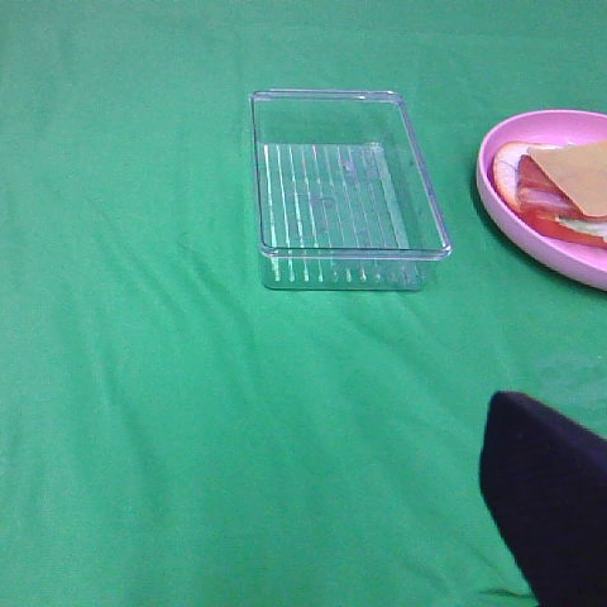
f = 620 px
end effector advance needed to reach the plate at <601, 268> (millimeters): 322
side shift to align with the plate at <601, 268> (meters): right: 0.272
